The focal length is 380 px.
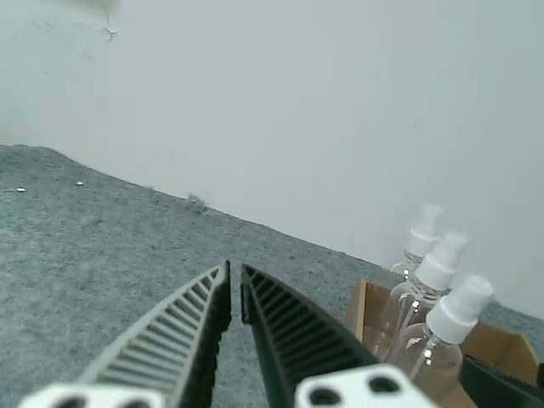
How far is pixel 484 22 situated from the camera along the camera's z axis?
0.377 m

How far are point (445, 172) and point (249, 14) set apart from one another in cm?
28.3

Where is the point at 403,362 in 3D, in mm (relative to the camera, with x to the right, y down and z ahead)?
(85, 100, 246)

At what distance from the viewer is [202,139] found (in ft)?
1.629

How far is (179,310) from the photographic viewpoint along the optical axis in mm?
99

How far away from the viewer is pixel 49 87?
51.8 cm

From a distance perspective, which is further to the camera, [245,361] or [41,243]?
[41,243]

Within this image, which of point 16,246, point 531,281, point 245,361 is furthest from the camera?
point 531,281

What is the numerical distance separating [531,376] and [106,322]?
0.351 m

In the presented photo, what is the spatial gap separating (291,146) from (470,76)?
0.204 meters

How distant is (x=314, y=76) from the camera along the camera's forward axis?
43.4 centimetres

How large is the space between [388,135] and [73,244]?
36.2 cm

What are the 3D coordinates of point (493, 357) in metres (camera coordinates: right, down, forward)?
(0.209, 0.142, 0.361)

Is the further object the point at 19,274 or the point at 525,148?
the point at 525,148

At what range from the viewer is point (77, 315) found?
0.317 metres

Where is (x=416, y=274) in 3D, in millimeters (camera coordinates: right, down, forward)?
(106, 50, 279)

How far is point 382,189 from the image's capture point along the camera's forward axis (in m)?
0.468

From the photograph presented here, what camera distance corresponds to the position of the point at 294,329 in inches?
3.67

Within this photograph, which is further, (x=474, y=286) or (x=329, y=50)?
(x=329, y=50)

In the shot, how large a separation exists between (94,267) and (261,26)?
0.308 meters

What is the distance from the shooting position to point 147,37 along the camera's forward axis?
46.0 centimetres

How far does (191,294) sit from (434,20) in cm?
39.6

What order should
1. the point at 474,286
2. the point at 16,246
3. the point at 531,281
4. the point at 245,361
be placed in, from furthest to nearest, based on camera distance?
the point at 531,281
the point at 16,246
the point at 245,361
the point at 474,286
